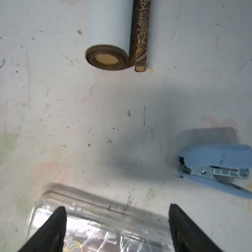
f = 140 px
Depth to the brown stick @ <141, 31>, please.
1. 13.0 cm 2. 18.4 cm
1

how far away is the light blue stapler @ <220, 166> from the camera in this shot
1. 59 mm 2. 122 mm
2

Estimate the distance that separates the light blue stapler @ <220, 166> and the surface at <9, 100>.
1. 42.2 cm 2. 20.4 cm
2

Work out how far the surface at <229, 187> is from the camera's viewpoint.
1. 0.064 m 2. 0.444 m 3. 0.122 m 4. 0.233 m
3

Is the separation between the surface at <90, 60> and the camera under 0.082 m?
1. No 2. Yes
1

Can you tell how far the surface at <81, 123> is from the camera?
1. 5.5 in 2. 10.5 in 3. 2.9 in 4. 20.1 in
1

